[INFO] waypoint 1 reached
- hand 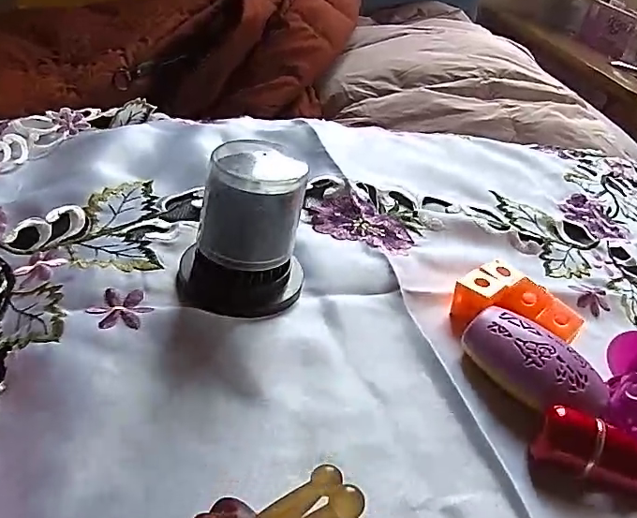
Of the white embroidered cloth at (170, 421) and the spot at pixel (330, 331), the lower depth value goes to the white embroidered cloth at (170, 421).
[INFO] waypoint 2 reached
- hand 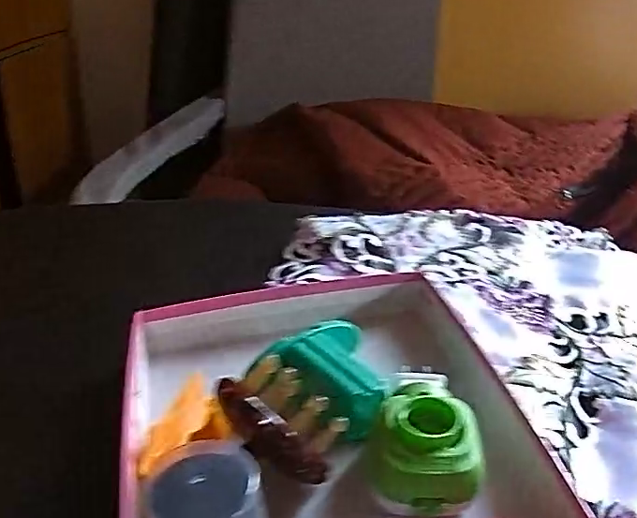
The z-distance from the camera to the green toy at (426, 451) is 0.228 m.
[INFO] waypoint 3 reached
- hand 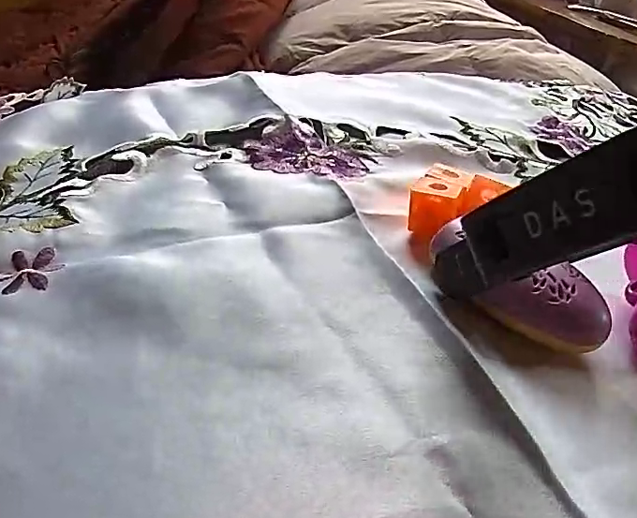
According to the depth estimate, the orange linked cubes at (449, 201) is 0.236 m from the camera.
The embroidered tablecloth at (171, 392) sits 0.158 m from the camera.
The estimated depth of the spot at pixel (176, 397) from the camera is 0.156 m.
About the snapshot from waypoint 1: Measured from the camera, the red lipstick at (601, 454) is 0.200 m away.
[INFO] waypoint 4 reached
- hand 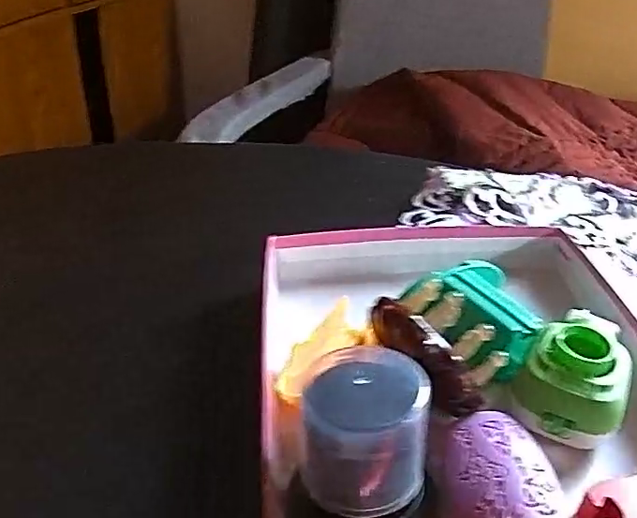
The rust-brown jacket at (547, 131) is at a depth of 0.712 m.
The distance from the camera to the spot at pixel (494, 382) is 0.253 m.
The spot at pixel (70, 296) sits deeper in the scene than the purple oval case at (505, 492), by 0.186 m.
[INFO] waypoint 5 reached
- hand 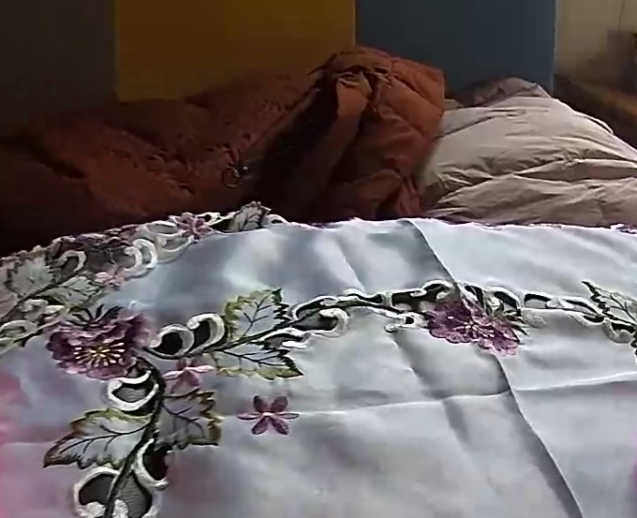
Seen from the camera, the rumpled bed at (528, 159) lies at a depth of 0.657 m.
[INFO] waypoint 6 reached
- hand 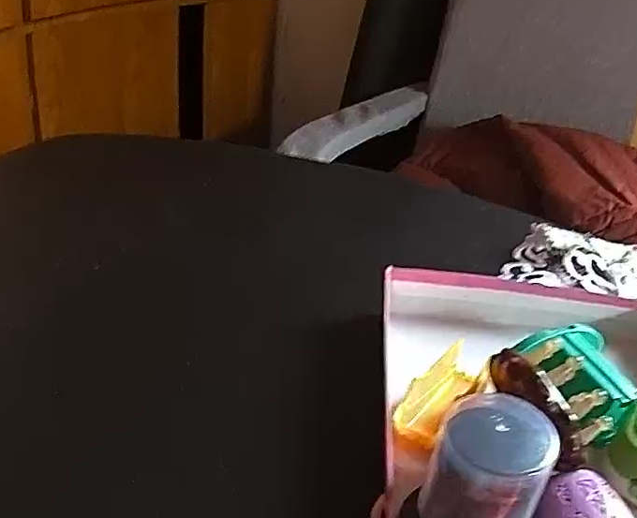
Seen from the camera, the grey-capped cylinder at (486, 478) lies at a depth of 0.168 m.
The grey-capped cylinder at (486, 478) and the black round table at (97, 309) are 0.280 m apart.
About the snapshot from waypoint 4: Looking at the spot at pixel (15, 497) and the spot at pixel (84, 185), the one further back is the spot at pixel (84, 185).
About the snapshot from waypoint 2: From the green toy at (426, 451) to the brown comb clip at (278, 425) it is 0.064 m.
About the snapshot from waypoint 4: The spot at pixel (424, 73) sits 0.884 m from the camera.
